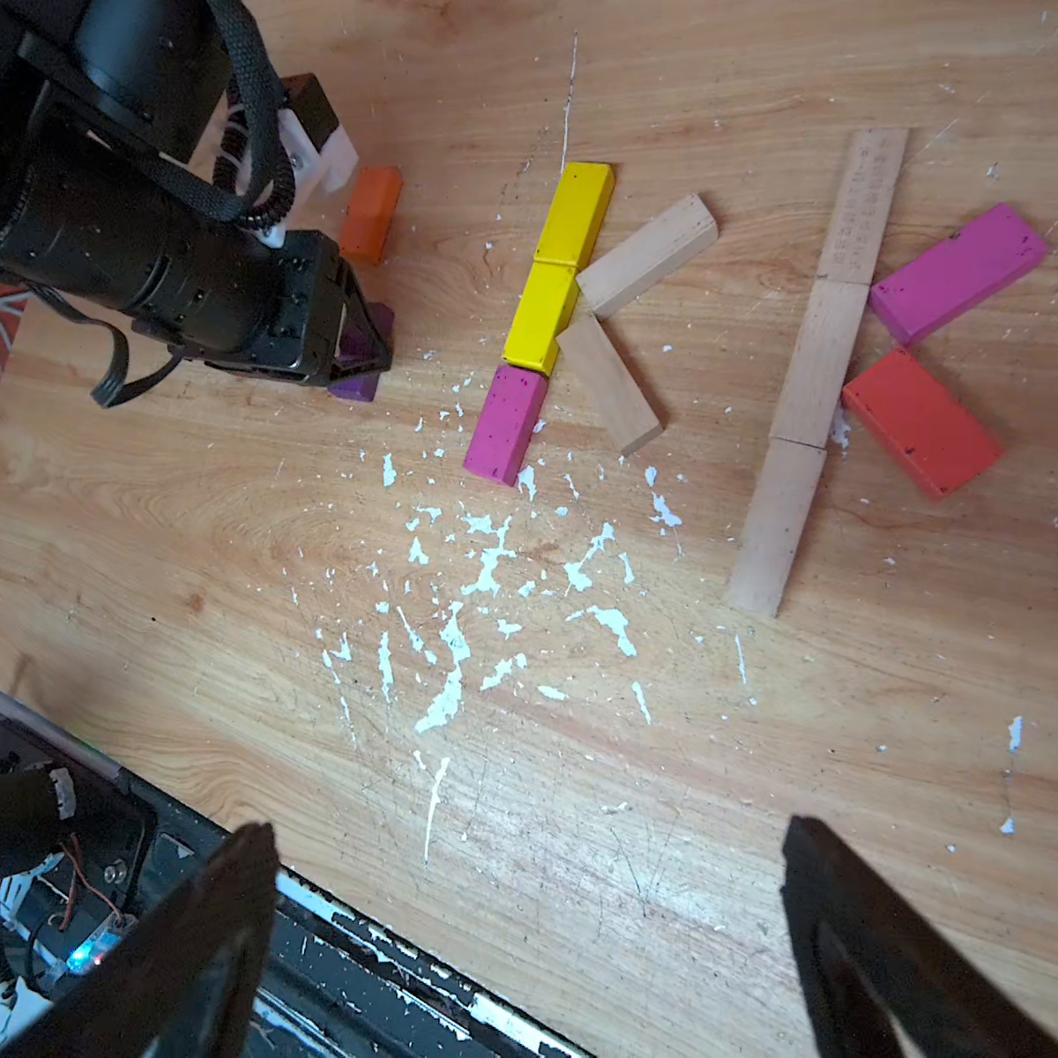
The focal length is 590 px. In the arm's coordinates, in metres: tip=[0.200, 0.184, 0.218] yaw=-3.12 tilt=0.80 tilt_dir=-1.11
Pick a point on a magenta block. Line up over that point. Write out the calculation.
Magenta block: pixel (507, 425)
Spot straight below the gripper: (709, 739)
Gap right in the picture ≈ -0.100 m
Gap up in the picture ≈ 0.154 m
Picture right, in the arm's axes = (cos(yaw), sin(yaw)) = (cos(-3.12), sin(-3.12)) = (-1.000, -0.022)
Picture up, in the arm's axes = (-sin(yaw), cos(yaw)) = (0.022, -1.000)
Move = gap right * picture right + gap up * picture up = -0.100 * (-1.000, -0.022) + 0.154 * (0.022, -1.000) = (0.103, -0.152) m
New position = tip + move = (0.200, 0.184) + (0.103, -0.152) = (0.303, 0.032) m
Distance to move = sqrt(0.103^2 + (-0.152)^2) = 0.184 m
Lined up to begin with (within 0.02 m)? 0.184 >= 0.02, so no
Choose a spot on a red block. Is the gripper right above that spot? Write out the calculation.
Red block: pixel (921, 420)
Spot straight below the gripper: (709, 739)
Gap right in the picture ≈ 0.099 m
Gap up in the picture ≈ 0.128 m
Picture right, in the arm's axes = (cos(yaw), sin(yaw)) = (cos(-3.12), sin(-3.12)) = (-1.000, -0.022)
Picture up, in the arm's axes = (-sin(yaw), cos(yaw)) = (0.022, -1.000)
Move = gap right * picture right + gap up * picture up = 0.099 * (-1.000, -0.022) + 0.128 * (0.022, -1.000) = (-0.096, -0.130) m
New position = tip + move = (0.200, 0.184) + (-0.096, -0.130) = (0.104, 0.054) m
Distance to move = sqrt((-0.096)^2 + (-0.130)^2) = 0.162 m
Lined up (within 0.02 m)? 0.162 >= 0.02, so no
